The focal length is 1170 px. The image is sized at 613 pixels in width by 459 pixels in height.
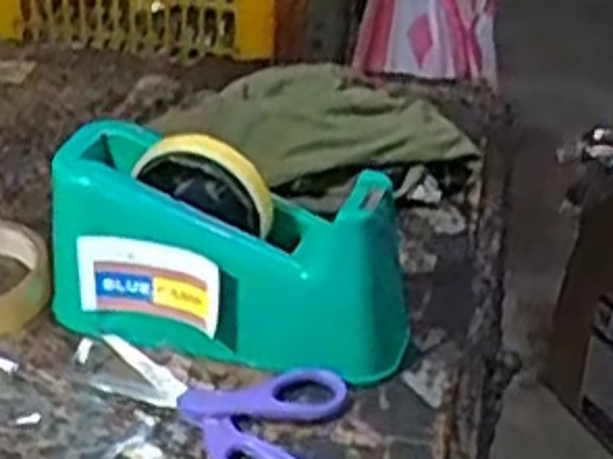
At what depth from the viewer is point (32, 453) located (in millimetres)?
581

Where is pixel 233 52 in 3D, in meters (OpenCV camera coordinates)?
(-0.062, -0.150, 0.998)

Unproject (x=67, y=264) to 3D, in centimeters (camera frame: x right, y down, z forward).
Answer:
(-13.0, 1.9, 63.1)

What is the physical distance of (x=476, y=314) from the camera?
684mm

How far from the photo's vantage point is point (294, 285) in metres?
0.60

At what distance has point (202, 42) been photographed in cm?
100.6

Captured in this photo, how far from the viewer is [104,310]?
24.99 inches

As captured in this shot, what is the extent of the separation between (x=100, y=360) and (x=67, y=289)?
0.04 m

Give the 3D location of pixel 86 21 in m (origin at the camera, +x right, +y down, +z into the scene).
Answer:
(-0.196, -0.185, 1.034)

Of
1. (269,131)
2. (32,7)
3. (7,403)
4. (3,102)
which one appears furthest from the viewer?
(32,7)

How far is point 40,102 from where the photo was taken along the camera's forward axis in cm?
84.2

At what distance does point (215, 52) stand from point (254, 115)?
12.36 inches

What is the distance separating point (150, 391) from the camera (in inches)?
24.19

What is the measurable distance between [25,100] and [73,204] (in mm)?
262

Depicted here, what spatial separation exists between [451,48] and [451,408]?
0.35 m

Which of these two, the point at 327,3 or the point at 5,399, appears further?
the point at 327,3

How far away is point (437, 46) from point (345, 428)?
1.225ft

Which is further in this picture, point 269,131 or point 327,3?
point 327,3

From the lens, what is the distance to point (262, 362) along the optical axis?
0.63 metres

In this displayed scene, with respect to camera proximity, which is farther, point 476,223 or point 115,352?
point 476,223

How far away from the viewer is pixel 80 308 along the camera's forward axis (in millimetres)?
638

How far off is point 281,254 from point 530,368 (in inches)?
41.51

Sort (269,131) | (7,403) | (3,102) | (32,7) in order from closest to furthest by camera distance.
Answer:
(7,403), (269,131), (3,102), (32,7)
